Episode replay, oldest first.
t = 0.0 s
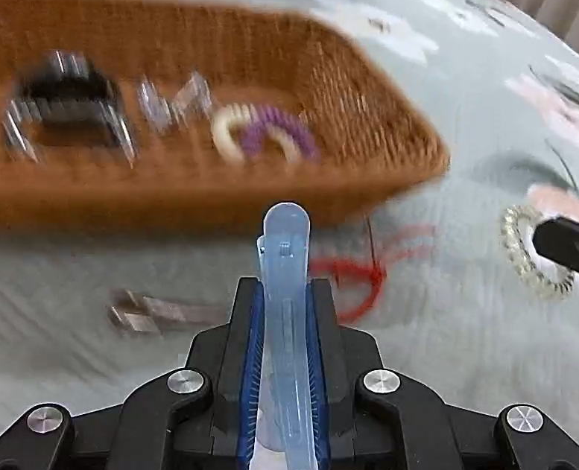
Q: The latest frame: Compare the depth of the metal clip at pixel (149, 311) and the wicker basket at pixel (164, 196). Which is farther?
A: Ranking the metal clip at pixel (149, 311) and the wicker basket at pixel (164, 196) by depth, the farther comes out as the metal clip.
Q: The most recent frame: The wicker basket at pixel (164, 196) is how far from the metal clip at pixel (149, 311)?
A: Between the metal clip at pixel (149, 311) and the wicker basket at pixel (164, 196), the distance is 2.3 inches.
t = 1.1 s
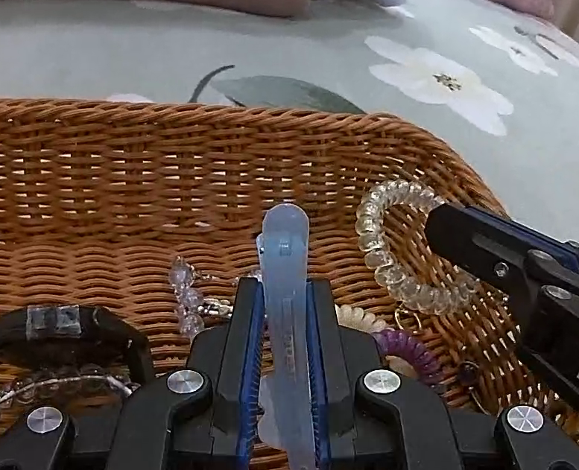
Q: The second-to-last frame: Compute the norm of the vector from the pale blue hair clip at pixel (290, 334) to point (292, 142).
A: The distance of the pale blue hair clip at pixel (290, 334) from point (292, 142) is about 6.4 inches.
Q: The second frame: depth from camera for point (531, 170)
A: Point (531, 170) appears at a camera distance of 15.5 inches.
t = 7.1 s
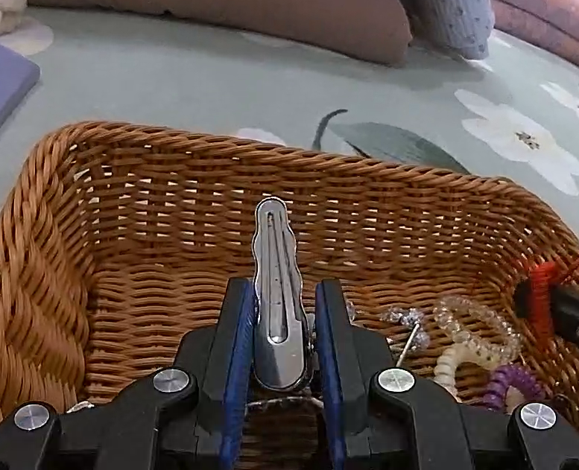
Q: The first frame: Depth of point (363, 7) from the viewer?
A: Point (363, 7) is at a depth of 24.4 inches.
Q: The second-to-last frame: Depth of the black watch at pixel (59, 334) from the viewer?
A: The distance from the camera to the black watch at pixel (59, 334) comes out to 4.4 inches.
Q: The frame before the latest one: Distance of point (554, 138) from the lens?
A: Point (554, 138) is at a depth of 18.6 inches.
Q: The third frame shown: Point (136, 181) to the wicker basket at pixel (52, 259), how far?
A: The distance of point (136, 181) from the wicker basket at pixel (52, 259) is about 2.2 inches.
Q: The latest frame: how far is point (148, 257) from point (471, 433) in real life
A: The distance of point (471, 433) from point (148, 257) is about 6.9 inches.
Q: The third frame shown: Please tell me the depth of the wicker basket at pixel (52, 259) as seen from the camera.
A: The camera is separated from the wicker basket at pixel (52, 259) by 6.3 inches.
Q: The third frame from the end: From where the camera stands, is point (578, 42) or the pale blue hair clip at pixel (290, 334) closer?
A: Depth-wise, of point (578, 42) and the pale blue hair clip at pixel (290, 334), the nearer is the pale blue hair clip at pixel (290, 334).
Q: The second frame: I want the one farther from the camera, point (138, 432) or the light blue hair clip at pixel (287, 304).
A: Of point (138, 432) and the light blue hair clip at pixel (287, 304), the more remote from the camera is the light blue hair clip at pixel (287, 304).
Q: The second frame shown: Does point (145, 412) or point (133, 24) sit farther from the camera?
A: Of the pair point (145, 412) and point (133, 24), the one farther out is point (133, 24).
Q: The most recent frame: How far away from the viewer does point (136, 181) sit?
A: Measured from the camera, point (136, 181) is 7.8 inches away.
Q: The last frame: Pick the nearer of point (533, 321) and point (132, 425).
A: Of point (132, 425) and point (533, 321), the one nearer the lens is point (132, 425).
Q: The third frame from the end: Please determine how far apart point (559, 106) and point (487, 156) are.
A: The distance from point (559, 106) to point (487, 156) is 13.5 inches.
